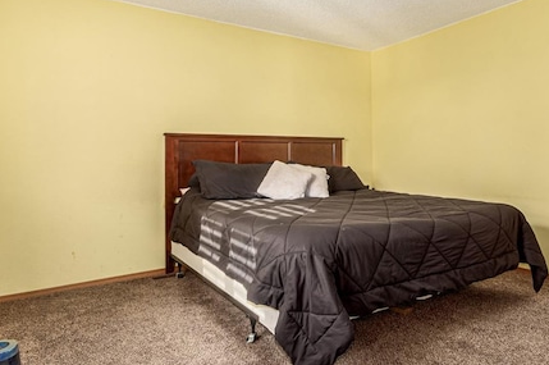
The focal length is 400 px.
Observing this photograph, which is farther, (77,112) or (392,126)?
(392,126)

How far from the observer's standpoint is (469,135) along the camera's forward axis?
363 centimetres

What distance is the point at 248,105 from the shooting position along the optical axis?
13.4 ft

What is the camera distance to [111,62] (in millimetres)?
3458

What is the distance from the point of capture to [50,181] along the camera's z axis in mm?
3303

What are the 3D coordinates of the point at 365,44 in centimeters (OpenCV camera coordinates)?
(107, -162, 450)

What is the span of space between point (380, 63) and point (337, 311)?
375 cm

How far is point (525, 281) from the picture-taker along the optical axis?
3003 mm

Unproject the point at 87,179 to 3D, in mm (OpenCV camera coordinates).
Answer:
(-1453, -37, 3429)

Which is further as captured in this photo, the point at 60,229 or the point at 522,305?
the point at 60,229

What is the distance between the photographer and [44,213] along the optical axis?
3.29 metres

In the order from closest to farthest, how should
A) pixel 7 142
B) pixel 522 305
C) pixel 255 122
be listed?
pixel 522 305
pixel 7 142
pixel 255 122

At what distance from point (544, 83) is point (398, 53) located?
1773mm

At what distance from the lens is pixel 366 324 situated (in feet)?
7.70

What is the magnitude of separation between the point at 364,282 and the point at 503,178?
2205 mm

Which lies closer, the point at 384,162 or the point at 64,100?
the point at 64,100

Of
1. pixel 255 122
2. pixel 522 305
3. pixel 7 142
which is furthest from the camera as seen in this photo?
pixel 255 122

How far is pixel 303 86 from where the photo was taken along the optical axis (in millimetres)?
4378

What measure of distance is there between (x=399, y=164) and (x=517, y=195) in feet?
4.62

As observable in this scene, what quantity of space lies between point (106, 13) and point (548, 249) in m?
4.08

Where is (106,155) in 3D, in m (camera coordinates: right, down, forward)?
(-1.34, -0.23, 3.48)

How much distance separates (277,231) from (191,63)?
2368 mm

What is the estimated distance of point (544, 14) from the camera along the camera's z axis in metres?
2.92
